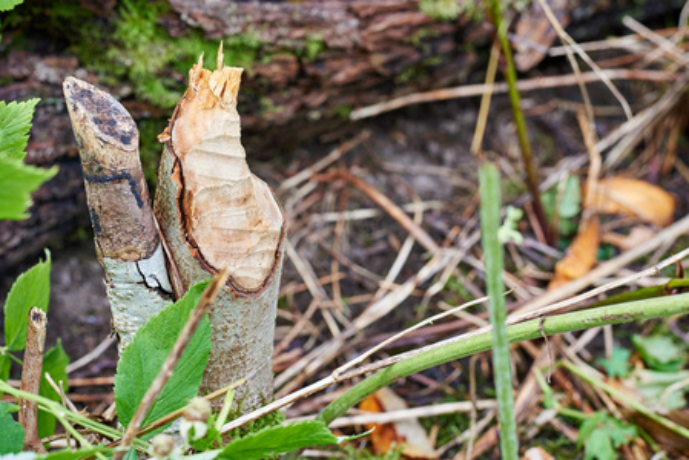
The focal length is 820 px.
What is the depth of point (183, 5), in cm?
65.5
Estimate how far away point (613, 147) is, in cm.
90.4
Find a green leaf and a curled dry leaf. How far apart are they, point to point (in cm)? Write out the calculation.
Green leaf: at (155, 356), depth ≈ 42.5 cm
Curled dry leaf: at (634, 200), depth ≈ 83.4 cm
Difference across the image ≈ 40.5 cm
Depth difference = 83.4 - 42.5 = 40.9 cm
Total distance = sqrt(difference across the image^2 + depth difference^2) = sqrt(40.5^2 + 40.9^2) = 57.6 cm
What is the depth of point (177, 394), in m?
0.430
